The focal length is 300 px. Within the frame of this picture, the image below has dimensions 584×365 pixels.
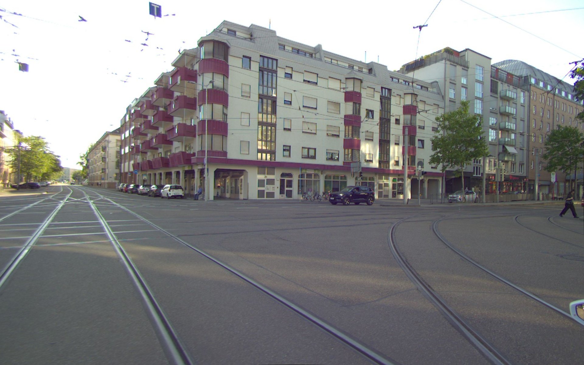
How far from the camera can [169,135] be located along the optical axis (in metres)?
32.4

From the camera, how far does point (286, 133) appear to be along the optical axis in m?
32.8

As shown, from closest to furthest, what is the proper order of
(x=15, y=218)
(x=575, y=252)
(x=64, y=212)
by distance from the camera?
(x=575, y=252) < (x=15, y=218) < (x=64, y=212)

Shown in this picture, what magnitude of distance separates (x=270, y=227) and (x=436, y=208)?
14311mm

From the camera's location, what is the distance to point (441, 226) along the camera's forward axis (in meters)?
11.3

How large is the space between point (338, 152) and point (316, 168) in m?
3.85

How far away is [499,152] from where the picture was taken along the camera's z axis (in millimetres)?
55327

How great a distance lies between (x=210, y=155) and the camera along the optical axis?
27.4 metres

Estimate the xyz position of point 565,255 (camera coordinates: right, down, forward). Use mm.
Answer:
(6299, 1582, 6958)

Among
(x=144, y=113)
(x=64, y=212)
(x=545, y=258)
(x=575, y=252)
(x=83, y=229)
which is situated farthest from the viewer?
(x=144, y=113)

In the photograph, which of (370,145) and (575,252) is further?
(370,145)

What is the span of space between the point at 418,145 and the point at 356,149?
42.3 feet

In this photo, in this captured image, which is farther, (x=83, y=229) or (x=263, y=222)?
(x=263, y=222)

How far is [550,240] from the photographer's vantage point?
8.85 metres

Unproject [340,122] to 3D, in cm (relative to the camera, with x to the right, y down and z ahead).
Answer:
(564, -730, 3668)

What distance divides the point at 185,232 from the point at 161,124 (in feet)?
105

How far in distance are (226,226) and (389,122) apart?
117 ft

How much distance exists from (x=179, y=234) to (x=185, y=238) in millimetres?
640

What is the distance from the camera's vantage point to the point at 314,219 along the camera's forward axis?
42.1 feet

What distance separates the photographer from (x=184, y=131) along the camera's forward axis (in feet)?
101

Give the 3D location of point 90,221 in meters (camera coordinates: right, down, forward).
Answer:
(-7.31, 1.29, 10.75)

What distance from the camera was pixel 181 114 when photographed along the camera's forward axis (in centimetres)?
3474

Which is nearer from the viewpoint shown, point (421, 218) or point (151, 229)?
point (151, 229)
